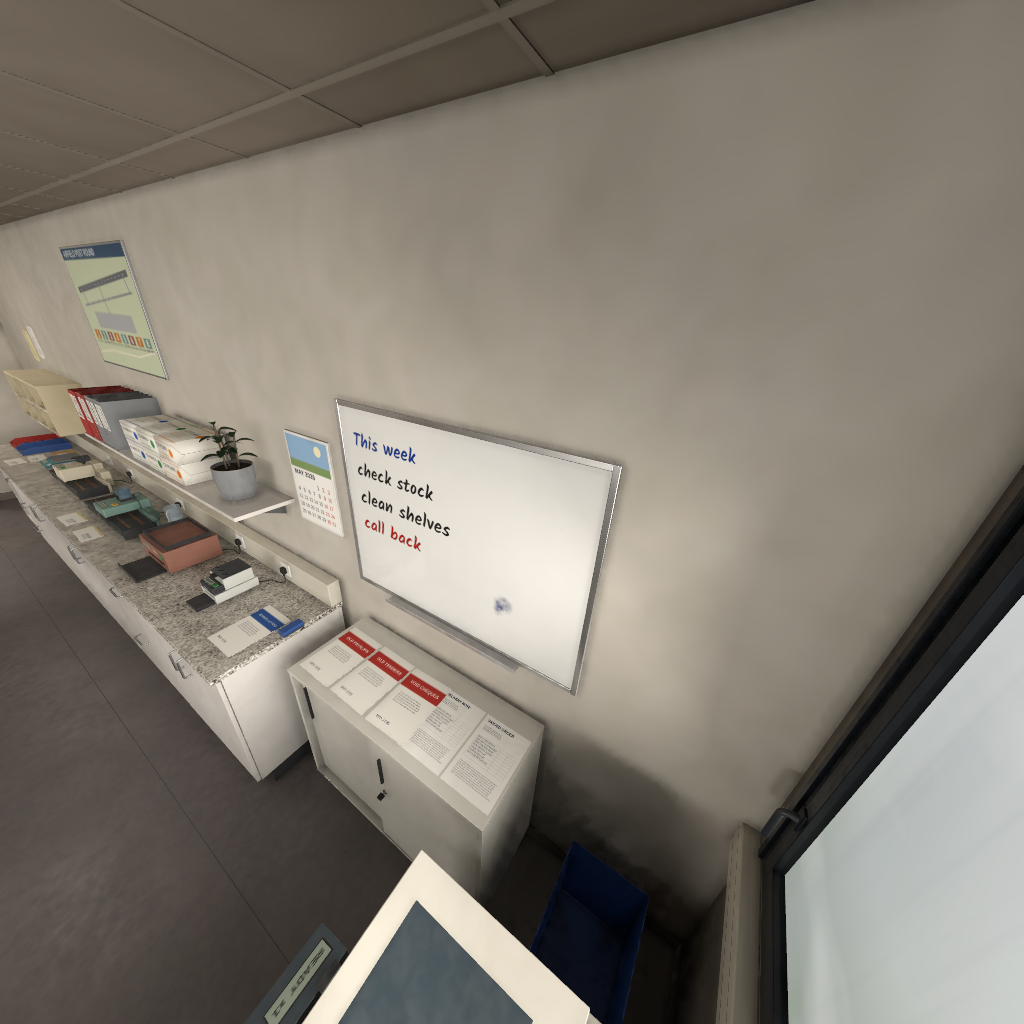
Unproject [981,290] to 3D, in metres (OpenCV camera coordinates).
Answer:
(0.734, -0.346, 0.585)

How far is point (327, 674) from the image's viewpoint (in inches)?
66.57

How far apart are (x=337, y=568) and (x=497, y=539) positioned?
1188 mm

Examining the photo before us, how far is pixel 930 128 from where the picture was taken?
1.831ft

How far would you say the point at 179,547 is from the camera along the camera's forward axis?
224.4 centimetres

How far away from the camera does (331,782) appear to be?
6.564ft

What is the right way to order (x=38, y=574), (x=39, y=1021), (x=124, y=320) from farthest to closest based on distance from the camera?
(x=38, y=574)
(x=124, y=320)
(x=39, y=1021)

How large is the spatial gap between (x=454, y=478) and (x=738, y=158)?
1.03 meters

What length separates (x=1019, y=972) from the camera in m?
0.42

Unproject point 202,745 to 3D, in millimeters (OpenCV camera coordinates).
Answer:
(-1854, 1399, 2245)

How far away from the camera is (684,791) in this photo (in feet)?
4.20

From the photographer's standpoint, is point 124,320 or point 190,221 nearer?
point 190,221

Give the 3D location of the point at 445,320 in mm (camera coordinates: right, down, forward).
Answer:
(-200, -575, 1126)

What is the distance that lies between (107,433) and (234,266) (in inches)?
73.61

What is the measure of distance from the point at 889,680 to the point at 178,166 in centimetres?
276.2

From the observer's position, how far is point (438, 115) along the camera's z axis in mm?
927

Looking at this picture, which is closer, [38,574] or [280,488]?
[280,488]

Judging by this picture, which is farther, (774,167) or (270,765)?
(270,765)

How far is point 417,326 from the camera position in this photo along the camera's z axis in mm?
1189

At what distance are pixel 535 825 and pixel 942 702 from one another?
73.69 inches

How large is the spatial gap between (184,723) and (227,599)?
100.4cm

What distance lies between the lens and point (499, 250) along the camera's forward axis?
0.96 meters

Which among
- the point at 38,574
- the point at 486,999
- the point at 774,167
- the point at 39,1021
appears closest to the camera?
the point at 774,167
